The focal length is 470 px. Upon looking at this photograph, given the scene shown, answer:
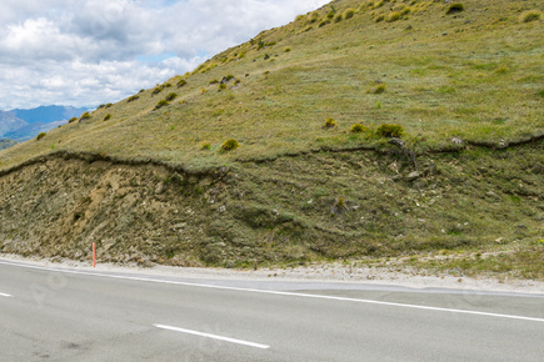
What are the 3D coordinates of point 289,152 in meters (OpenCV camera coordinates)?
(0.54, -1.09, 20.83)

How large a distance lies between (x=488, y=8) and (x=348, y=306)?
36464 millimetres

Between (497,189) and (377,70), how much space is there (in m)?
14.8

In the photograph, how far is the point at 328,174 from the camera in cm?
1954

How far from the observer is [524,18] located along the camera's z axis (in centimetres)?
3606

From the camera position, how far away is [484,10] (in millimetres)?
40009

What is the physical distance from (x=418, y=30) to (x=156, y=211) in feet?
98.1

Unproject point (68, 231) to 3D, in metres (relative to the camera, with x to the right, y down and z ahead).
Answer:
(-10.03, 2.52, 21.37)

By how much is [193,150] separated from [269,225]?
730 centimetres

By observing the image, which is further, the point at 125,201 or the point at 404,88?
the point at 404,88

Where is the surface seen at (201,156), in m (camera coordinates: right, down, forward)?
(-3.48, -1.02, 21.76)

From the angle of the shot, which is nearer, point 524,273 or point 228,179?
point 524,273

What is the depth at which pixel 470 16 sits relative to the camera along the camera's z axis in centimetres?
3975

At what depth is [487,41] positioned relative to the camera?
33.3 m

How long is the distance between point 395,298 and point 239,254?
6.89 m

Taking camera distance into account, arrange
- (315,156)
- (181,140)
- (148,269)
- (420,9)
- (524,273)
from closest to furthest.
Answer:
(524,273), (148,269), (315,156), (181,140), (420,9)

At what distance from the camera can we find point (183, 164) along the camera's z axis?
831 inches

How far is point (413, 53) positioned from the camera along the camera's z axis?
112 ft

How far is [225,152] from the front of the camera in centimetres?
2168

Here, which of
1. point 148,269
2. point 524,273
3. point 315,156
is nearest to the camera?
point 524,273

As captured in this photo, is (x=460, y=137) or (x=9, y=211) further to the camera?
(x=9, y=211)

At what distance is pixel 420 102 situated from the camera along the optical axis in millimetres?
25000

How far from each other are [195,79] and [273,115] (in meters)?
24.4
